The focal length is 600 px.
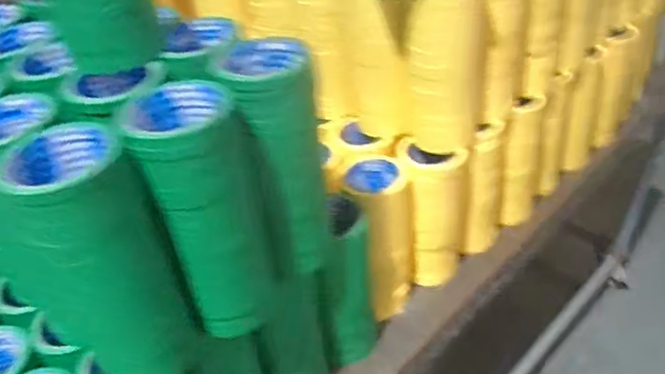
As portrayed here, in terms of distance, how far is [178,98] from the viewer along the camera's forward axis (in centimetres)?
53.8

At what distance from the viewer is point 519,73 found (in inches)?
35.13

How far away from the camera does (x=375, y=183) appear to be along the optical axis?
879 millimetres

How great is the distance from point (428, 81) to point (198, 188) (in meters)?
0.412

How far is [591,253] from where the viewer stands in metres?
1.795

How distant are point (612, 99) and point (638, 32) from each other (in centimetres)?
13.1

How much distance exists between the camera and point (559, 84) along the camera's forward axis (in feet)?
3.283

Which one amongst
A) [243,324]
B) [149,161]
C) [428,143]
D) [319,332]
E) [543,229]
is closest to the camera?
[149,161]

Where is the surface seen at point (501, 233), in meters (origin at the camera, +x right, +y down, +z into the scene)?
(0.290, 0.080, 1.032)

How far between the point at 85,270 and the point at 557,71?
2.559 feet

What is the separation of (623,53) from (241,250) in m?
0.885

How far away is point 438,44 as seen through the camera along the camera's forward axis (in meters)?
0.769

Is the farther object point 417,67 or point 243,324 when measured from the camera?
point 417,67

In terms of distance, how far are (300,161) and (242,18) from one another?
17.71 inches

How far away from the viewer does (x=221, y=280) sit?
58.4 centimetres

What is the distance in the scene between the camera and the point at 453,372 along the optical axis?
4.959 feet

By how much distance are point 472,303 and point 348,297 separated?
249mm

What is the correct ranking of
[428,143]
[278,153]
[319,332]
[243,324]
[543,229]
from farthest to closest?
[543,229] > [428,143] > [319,332] > [243,324] > [278,153]

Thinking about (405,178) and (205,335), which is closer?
(205,335)

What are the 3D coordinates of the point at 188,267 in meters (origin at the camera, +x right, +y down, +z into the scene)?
(-0.134, 0.075, 0.557)

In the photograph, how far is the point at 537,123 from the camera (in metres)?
0.990

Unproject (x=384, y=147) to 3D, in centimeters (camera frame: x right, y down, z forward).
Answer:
(7.6, -5.8, 88.8)

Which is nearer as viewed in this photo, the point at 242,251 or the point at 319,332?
the point at 242,251
